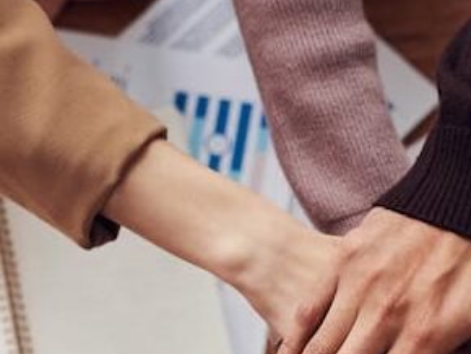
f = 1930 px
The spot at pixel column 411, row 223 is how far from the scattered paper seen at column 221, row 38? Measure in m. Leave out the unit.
0.37

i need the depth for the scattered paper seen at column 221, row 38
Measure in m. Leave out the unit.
1.61

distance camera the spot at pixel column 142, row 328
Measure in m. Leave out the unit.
1.56

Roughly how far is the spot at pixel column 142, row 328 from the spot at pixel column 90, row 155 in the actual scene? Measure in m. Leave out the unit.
0.29

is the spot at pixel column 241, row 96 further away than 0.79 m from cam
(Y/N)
Y.

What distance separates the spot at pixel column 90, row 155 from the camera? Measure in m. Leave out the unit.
1.29

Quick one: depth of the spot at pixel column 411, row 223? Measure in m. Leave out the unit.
1.32

